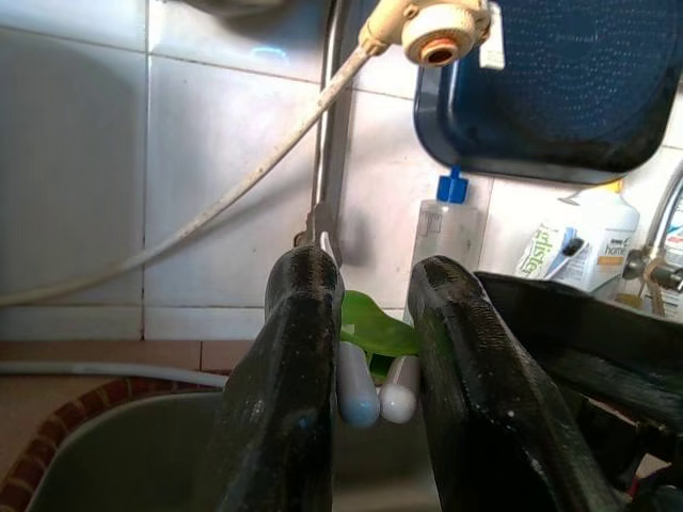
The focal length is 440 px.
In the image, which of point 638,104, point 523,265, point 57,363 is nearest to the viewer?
point 57,363

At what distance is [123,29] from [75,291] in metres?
0.245

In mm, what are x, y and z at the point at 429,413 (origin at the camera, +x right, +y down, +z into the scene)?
(15, 28, 75)

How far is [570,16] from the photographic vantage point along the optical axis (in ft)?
1.370

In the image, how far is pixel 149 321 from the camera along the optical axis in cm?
43.6

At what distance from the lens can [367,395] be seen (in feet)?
0.251

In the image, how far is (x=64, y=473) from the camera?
29.3cm

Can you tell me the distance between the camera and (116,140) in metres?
0.393

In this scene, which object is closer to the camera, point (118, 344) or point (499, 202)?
point (118, 344)

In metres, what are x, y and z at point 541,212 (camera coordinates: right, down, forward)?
(0.250, -0.054, 0.545)

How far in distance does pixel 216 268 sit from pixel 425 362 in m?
0.393

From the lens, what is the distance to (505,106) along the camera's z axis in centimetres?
43.9

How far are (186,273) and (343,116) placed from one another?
0.229 metres

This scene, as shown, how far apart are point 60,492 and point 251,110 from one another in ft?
1.139

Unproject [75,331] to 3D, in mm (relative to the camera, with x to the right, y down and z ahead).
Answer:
(-262, 74, 415)

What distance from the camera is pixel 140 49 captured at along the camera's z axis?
0.387 meters

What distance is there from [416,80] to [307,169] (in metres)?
0.158

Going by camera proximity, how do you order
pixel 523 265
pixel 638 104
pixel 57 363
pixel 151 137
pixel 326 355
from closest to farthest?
pixel 326 355, pixel 57 363, pixel 151 137, pixel 638 104, pixel 523 265

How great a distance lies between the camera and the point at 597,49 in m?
0.429

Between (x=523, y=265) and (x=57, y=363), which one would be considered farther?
(x=523, y=265)

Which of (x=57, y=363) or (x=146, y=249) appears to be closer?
(x=57, y=363)

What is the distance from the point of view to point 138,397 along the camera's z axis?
35.8 cm

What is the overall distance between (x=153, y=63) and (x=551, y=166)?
419 millimetres
